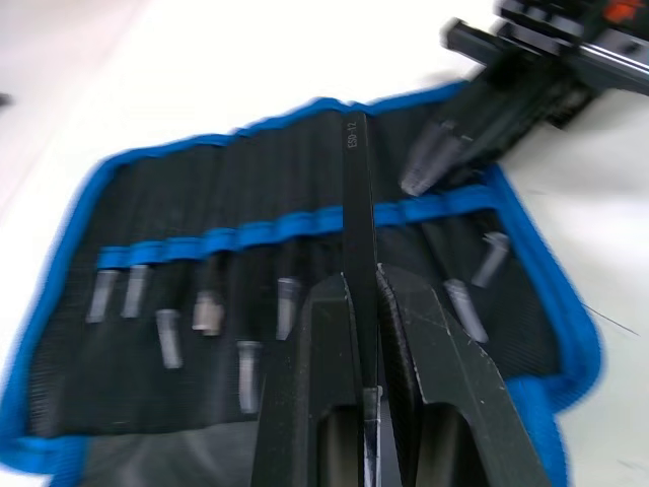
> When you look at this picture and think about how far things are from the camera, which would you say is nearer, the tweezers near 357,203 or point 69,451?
The tweezers near 357,203
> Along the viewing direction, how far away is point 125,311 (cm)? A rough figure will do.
Roughly 17 cm
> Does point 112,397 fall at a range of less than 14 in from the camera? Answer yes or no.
Yes
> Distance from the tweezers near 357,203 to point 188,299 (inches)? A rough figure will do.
Roughly 4 in
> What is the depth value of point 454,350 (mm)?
Roughly 65 mm
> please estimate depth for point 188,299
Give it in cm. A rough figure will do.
Roughly 17 cm
